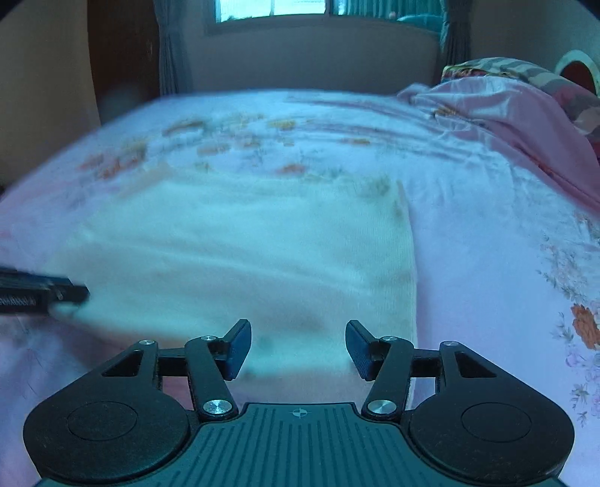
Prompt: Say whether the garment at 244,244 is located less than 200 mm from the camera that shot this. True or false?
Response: False

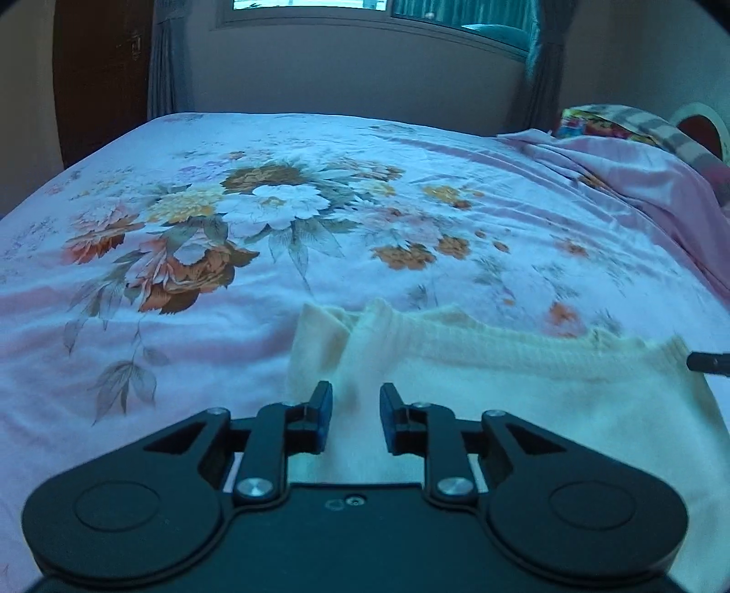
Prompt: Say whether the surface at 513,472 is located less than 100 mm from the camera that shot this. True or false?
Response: True

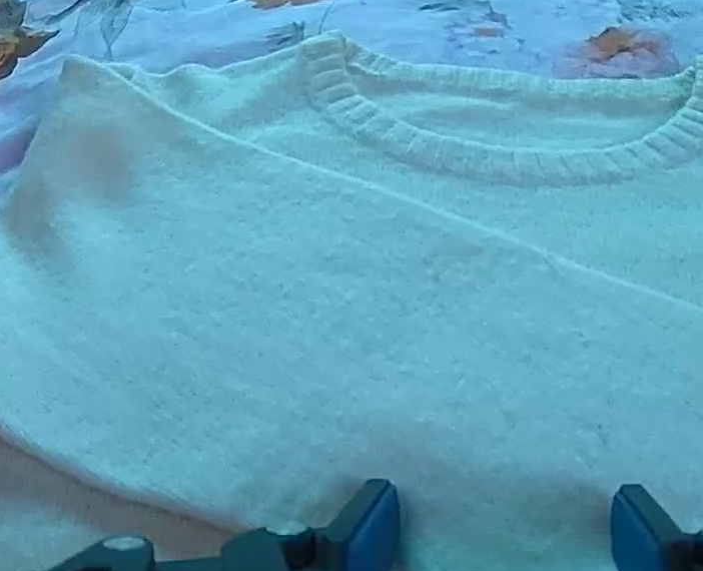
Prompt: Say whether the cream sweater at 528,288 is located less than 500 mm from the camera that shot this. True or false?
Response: True

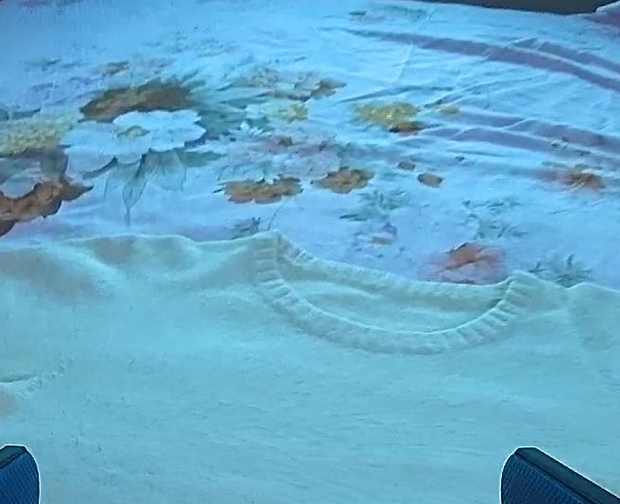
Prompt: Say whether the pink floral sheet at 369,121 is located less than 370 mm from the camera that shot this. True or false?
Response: False

